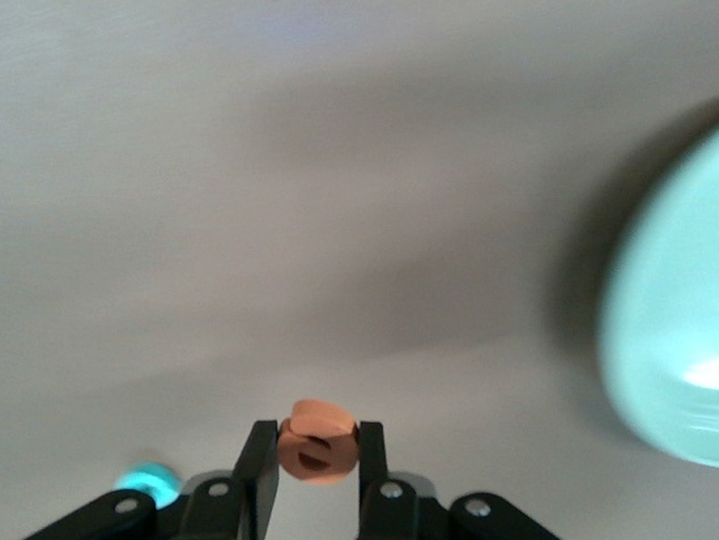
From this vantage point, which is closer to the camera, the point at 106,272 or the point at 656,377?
the point at 106,272

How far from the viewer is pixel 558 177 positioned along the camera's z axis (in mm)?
215

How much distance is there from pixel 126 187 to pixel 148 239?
2.3 cm

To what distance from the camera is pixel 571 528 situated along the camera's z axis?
0.300m

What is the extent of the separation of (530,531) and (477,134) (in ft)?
0.488

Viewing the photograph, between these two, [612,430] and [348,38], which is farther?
[612,430]

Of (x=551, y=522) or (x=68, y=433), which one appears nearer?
(x=68, y=433)

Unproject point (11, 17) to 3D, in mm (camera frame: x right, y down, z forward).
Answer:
(-120, -87, 171)

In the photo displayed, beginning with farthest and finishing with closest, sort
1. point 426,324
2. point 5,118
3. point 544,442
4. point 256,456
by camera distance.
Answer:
point 544,442 > point 426,324 > point 5,118 > point 256,456

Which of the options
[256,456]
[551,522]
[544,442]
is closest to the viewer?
[256,456]

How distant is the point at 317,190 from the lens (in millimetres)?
206

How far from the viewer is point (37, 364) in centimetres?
22.2

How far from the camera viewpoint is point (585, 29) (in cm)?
19.3

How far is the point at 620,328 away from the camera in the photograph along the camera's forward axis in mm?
223

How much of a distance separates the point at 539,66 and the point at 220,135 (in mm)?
127

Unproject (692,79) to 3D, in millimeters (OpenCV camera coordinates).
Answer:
(135, -77, 204)

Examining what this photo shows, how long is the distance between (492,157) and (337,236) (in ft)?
0.235

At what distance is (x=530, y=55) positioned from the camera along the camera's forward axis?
0.194 metres

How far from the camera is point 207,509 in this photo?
0.362 feet

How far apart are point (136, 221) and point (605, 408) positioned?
0.811 ft

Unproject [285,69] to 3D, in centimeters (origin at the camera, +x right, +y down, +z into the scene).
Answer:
(-2.8, -7.5, 18.7)

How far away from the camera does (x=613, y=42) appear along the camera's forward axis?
19.6 cm

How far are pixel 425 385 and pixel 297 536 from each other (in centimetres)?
11.7
